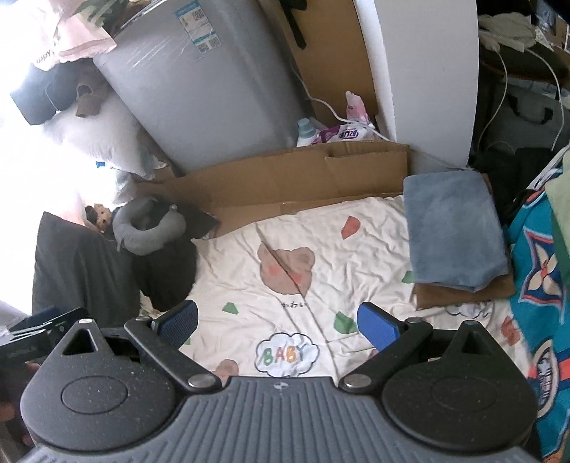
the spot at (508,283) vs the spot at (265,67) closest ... the spot at (508,283)
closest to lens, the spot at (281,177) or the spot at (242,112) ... the spot at (242,112)
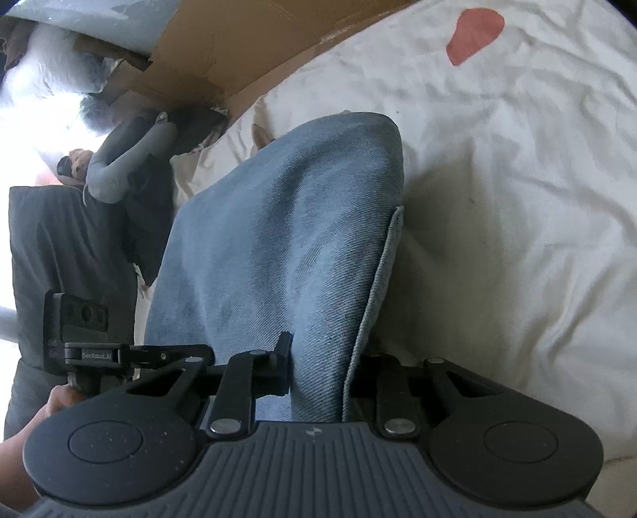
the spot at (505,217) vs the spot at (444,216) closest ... the spot at (505,217)
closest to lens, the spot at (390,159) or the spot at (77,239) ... the spot at (390,159)
